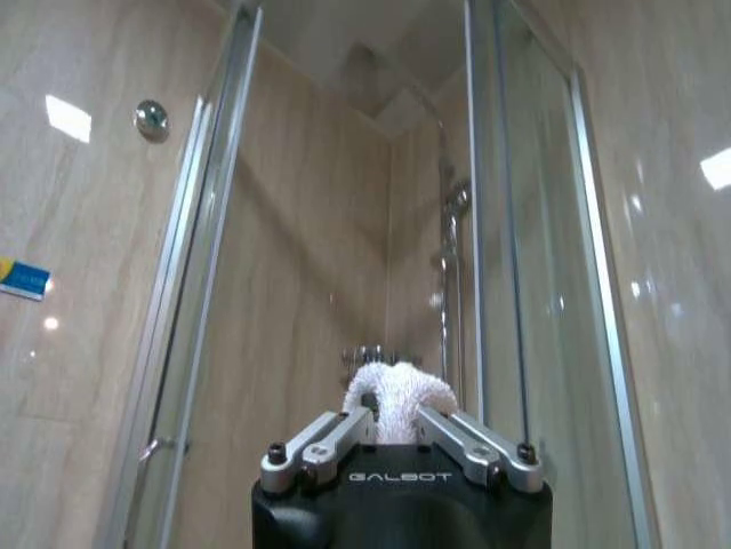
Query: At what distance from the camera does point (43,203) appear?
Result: 945 millimetres
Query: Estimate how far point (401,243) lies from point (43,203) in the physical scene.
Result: 1130 millimetres
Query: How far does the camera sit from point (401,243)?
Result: 1538 millimetres
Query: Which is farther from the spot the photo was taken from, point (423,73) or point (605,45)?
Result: point (423,73)
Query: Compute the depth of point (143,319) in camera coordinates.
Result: 1014 millimetres
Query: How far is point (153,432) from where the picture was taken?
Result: 613 millimetres
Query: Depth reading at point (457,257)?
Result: 1238 millimetres
